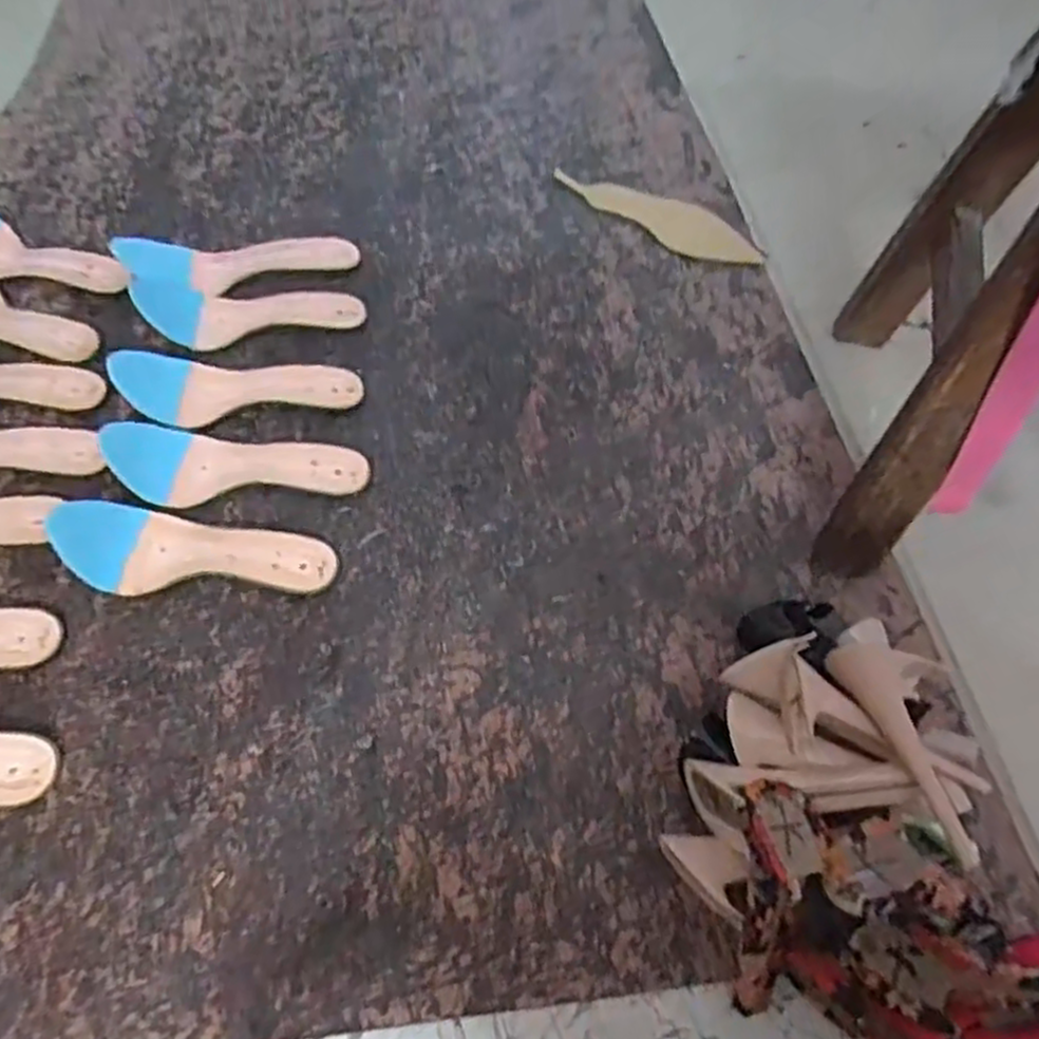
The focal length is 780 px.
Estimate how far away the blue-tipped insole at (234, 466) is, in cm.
68.2
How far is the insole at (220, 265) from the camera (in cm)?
84.2
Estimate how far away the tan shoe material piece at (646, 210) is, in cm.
90.3
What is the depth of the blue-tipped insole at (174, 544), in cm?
62.7
